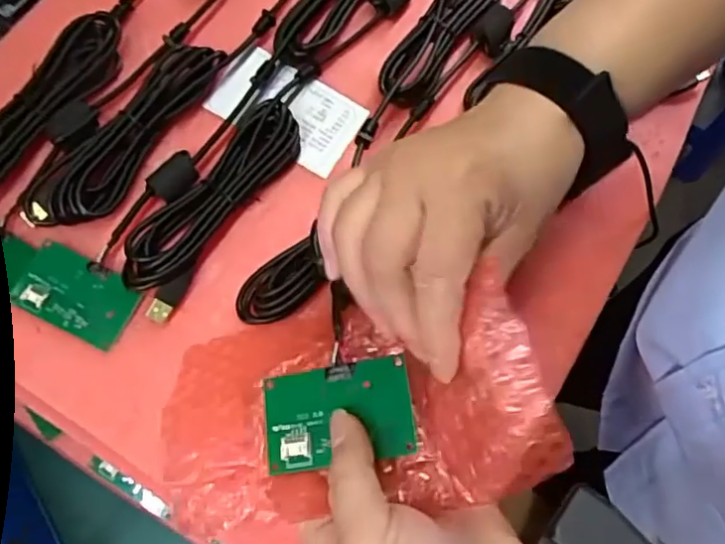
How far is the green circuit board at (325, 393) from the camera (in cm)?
28.3
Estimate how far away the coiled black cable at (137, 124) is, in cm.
39.5
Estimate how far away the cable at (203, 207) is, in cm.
39.1
